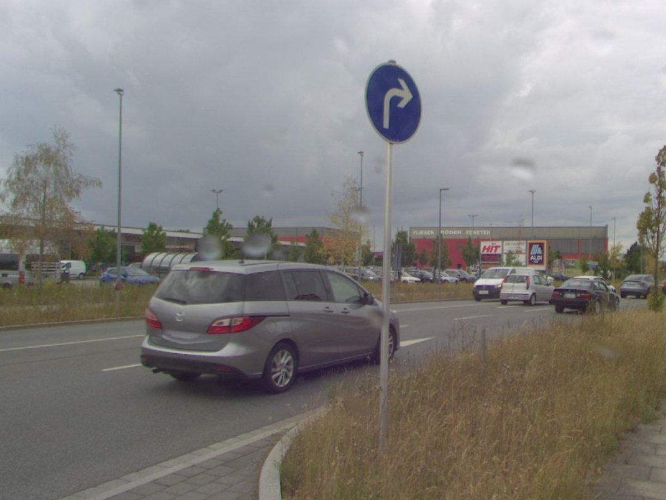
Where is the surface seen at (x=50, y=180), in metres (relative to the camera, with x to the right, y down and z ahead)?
(-10.27, -2.44, 24.35)

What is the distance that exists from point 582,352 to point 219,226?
50.9 m

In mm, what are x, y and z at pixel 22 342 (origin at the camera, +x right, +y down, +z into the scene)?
(-5809, 1705, 12539)

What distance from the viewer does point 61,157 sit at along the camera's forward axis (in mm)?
25025

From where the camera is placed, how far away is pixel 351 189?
1548 inches

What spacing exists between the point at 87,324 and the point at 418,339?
28.8 ft

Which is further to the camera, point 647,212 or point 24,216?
point 24,216

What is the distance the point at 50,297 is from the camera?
22.6m

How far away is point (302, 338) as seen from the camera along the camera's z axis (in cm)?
802

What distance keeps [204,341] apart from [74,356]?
427 cm

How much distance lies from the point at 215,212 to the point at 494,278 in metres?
31.4

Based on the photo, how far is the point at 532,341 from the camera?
9.78m

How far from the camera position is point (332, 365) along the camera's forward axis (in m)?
8.69

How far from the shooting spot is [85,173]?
25407 mm

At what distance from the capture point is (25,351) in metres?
11.1

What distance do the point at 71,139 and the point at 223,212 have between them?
105 ft

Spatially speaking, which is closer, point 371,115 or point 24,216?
point 371,115

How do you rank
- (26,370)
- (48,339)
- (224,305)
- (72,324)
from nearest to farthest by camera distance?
(224,305)
(26,370)
(48,339)
(72,324)

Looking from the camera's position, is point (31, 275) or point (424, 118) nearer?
point (424, 118)

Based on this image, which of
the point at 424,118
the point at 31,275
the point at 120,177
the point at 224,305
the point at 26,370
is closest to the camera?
the point at 424,118

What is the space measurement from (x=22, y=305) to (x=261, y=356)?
13449 millimetres

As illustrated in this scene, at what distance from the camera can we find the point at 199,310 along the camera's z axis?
714cm

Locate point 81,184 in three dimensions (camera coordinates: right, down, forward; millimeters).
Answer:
(-9434, -2375, 24930)
